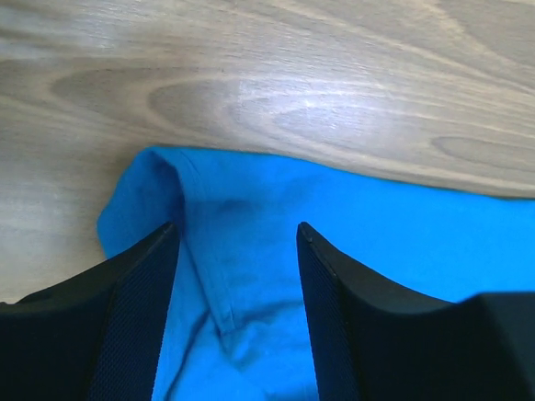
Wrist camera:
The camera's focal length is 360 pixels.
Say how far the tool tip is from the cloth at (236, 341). About 2.8 inches.
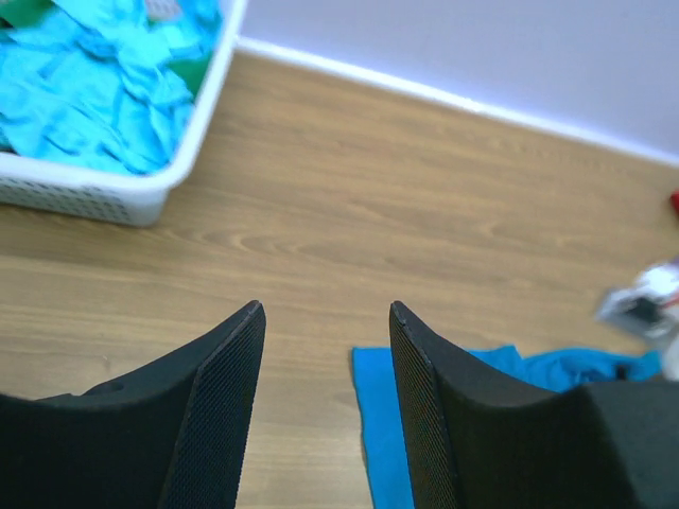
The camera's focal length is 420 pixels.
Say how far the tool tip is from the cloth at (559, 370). About 14.8 inches.
